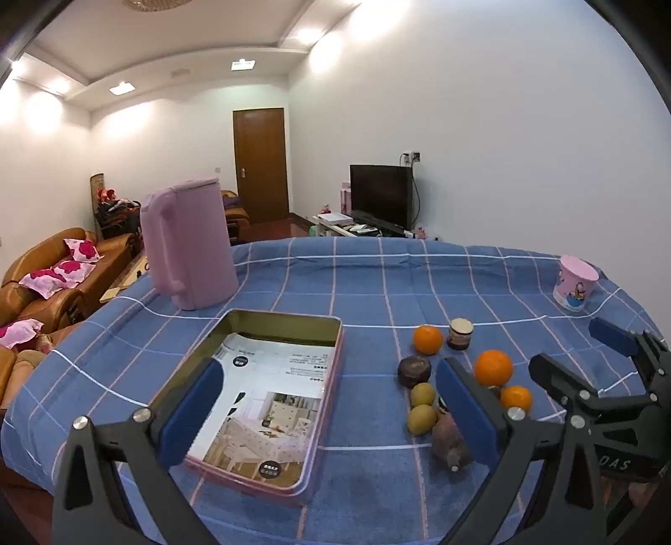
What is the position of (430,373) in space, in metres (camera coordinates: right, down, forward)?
(0.108, 0.093, 0.246)

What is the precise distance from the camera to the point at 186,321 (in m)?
0.37

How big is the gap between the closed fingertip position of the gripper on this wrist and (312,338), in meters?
0.19

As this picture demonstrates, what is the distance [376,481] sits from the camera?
6.22 inches

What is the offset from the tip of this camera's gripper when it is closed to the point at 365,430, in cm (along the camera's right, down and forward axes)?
(3.4, 9.7, 7.6)

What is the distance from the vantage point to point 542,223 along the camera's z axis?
0.88 m

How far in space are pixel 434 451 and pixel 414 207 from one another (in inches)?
70.24

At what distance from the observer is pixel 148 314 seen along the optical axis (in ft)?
1.22

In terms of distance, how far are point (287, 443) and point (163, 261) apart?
29.8 cm

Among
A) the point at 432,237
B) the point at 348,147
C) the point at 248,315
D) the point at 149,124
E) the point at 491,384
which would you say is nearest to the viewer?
the point at 491,384

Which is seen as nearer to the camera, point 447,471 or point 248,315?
point 447,471

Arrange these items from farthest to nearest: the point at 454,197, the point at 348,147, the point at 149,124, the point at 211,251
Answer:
the point at 149,124 > the point at 348,147 > the point at 454,197 > the point at 211,251

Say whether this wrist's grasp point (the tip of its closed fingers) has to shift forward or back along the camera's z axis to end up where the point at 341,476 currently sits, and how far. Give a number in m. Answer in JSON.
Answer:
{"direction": "forward", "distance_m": 0.035}

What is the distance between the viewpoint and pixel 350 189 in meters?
2.19

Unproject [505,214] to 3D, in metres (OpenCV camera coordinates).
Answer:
(0.933, -0.381, 1.081)

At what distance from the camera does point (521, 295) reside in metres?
0.40

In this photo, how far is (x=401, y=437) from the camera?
195 millimetres

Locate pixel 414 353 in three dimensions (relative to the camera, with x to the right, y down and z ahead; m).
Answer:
(0.106, 0.082, 0.296)

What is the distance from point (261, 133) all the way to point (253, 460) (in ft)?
15.04

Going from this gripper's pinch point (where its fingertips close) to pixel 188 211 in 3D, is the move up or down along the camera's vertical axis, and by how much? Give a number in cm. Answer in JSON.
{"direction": "up", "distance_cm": 15.2}

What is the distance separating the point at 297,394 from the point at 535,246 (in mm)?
1301

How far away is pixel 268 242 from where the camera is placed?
0.53 meters

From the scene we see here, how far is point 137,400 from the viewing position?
8.52 inches

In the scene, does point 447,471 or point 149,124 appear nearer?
point 447,471

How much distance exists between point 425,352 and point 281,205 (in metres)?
4.46

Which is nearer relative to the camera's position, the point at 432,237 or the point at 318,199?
the point at 432,237

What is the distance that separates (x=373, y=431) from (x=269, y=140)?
4.58 metres
